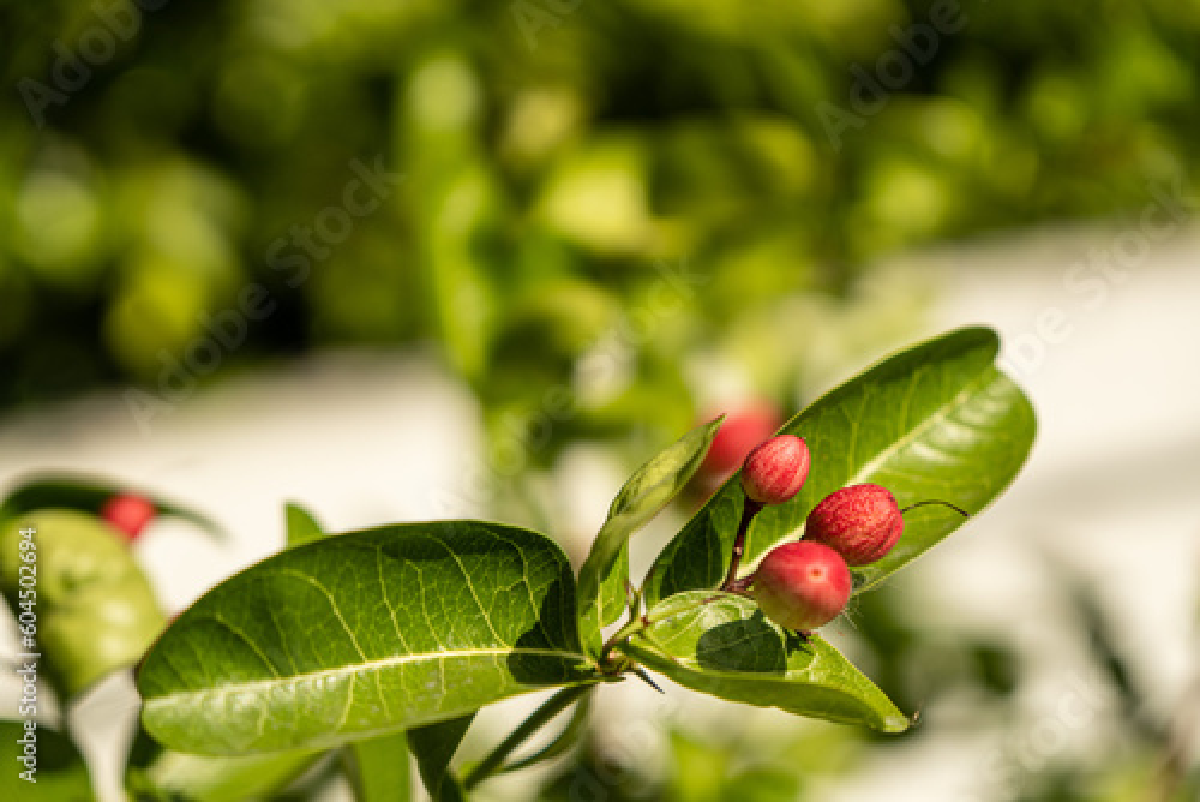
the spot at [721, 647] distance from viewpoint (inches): 9.7
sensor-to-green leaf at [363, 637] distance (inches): 9.5
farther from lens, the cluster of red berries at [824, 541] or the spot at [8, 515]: spot at [8, 515]
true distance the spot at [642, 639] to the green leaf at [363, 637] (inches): 1.5
